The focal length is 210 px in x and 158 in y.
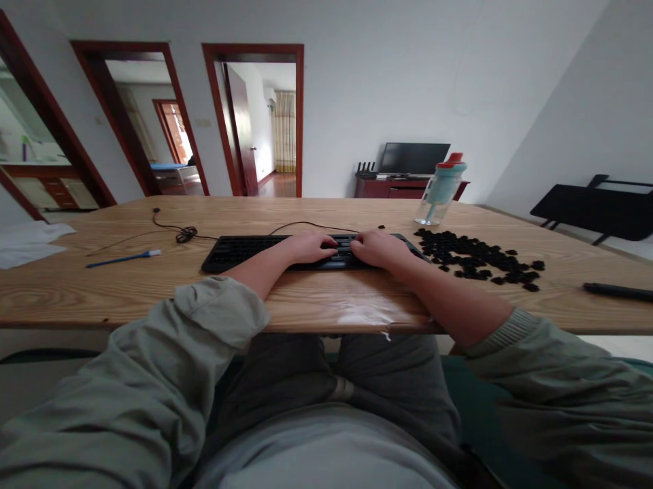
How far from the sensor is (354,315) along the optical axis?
0.974ft

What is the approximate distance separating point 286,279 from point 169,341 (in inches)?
7.62

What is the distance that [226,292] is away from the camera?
21.6 centimetres

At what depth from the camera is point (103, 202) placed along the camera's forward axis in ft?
6.640

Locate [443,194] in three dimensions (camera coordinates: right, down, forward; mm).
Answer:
(310, -180, 599)

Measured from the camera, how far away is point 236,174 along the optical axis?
8.235 feet

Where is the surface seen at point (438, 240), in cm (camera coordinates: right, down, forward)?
(26.3, -1.3, 53.5)

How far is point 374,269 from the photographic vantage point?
0.398m

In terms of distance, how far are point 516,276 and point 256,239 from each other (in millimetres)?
500

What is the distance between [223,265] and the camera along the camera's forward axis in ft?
1.209

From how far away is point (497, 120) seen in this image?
208.3cm

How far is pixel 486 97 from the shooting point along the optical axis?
195.7 centimetres

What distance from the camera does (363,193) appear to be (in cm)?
242.8

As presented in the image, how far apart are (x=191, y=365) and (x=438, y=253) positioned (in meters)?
0.477

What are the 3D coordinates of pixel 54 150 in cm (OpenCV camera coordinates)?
(-300.7, -137.4, 197.3)
